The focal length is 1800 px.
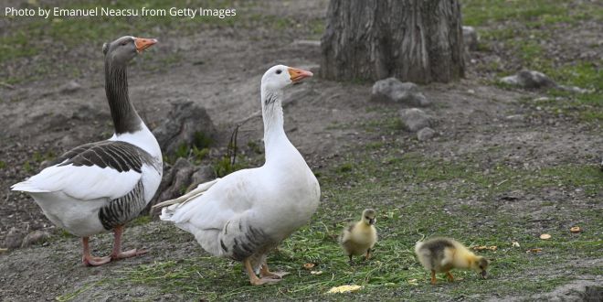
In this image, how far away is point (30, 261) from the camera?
16781mm

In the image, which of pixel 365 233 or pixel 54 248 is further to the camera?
pixel 54 248

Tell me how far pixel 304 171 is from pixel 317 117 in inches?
392

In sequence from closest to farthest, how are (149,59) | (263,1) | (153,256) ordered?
(153,256)
(149,59)
(263,1)

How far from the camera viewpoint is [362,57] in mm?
24344

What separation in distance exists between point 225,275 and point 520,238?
2415mm

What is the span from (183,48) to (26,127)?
709 cm

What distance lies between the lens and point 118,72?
712 inches

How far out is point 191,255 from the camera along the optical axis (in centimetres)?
1584

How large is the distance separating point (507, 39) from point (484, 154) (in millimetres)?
10426

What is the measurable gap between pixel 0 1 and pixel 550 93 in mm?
18954

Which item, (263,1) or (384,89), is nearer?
(384,89)

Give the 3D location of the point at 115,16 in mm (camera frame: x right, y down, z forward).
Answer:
(-3825, -2773, 37125)

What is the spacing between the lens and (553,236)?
14.5 m

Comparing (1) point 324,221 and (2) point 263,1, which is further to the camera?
(2) point 263,1

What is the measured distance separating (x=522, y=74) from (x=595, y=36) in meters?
4.53

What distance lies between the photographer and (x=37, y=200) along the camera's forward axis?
15555 millimetres

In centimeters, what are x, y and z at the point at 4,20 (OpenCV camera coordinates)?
(-603, -264, 3659)

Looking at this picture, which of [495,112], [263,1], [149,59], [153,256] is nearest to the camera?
[153,256]

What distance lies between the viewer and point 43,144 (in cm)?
2442

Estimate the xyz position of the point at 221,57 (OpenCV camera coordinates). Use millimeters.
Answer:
(-1350, -1581, 30469)

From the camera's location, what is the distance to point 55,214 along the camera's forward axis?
51.3 ft

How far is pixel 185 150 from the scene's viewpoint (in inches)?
884
